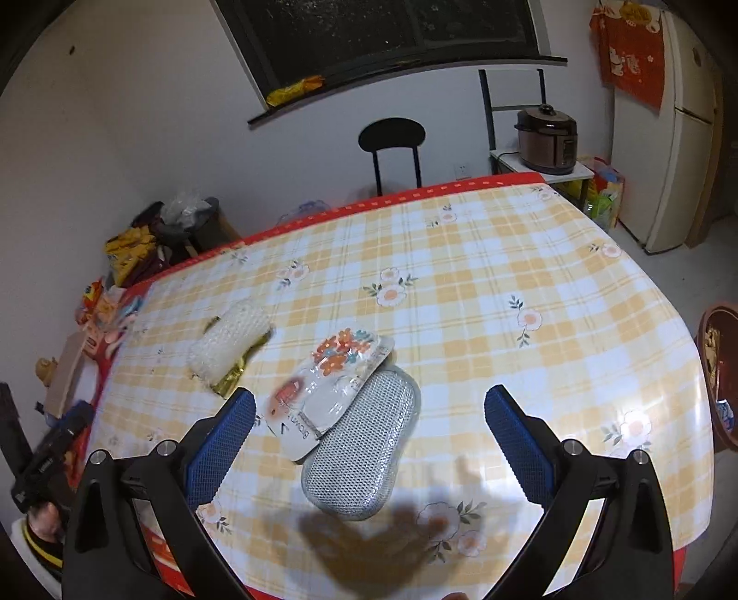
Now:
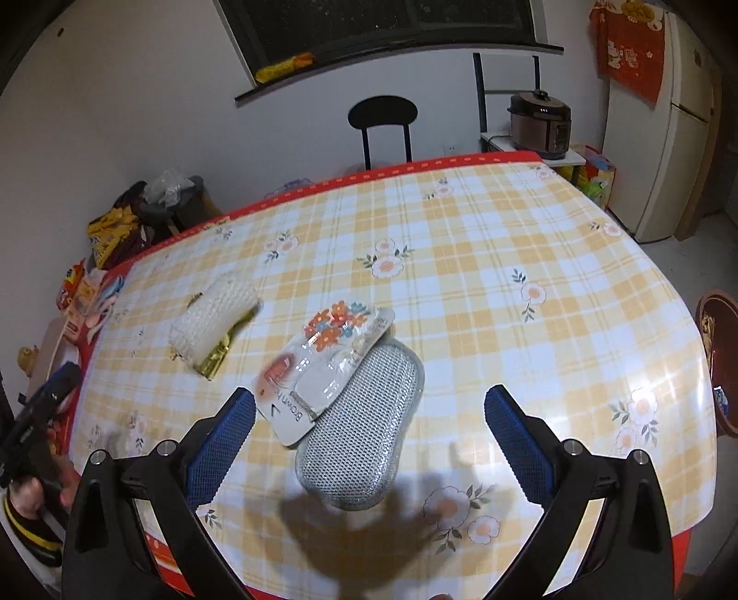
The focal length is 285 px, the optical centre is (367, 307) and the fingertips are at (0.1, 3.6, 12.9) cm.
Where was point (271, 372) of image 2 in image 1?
[282, 393]
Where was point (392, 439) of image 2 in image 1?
[388, 457]
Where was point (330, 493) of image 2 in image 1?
[331, 504]
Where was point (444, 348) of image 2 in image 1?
[441, 373]
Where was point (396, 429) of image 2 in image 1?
[392, 448]
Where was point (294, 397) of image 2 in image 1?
[302, 417]
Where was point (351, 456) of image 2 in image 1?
[351, 471]
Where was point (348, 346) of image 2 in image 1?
[351, 371]
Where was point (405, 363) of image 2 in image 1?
[403, 388]
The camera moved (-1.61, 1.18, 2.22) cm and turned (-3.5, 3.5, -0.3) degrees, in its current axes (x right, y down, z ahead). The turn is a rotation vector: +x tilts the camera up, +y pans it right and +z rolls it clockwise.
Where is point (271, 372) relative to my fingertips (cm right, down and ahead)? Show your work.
In image 1: (282, 393)
Lens distortion: small
Corrected for the turn = (282, 393) rotated by (3.5, -3.5, 0.3) degrees = (264, 375)
Shift in x = 264 - 271 = -7 px, too small to triangulate
Estimated depth ~ 29.4 cm
Right of the camera ~ -10.5 cm
Down from the camera ~ 7.1 cm
From the fingertips = (right, down, depth) - fingertips = (-10.5, 7.1, 29.4) - (0.1, 3.6, 12.9) = (-10.6, 3.5, 16.5) cm
Would closing now pinch that exact spot? no
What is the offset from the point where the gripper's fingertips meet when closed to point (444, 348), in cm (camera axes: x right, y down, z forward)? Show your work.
In image 1: (441, 373)
Lens distortion: small
Corrected for the turn = (441, 373) rotated by (3.5, -3.5, 0.3) degrees = (422, 354)
Shift in x = 422 - 444 = -22 px
Pixels from centre = 422 - 367 = 55 px
Depth = (focal length * move right - pixels from centre * move ahead) / shift = (285 * (-1.61) - 55 * 2.22) / (-22) = (-458.85 - 122.1) / (-22) = -580.95 / (-22) = 26.4 cm
Right of the camera ~ 7.4 cm
Down from the camera ~ 3.9 cm
From the fingertips = (right, down, depth) - fingertips = (7.4, 3.9, 26.4) - (0.1, 3.6, 12.9) = (7.3, 0.3, 13.5) cm
Would closing now pinch that exact spot? no
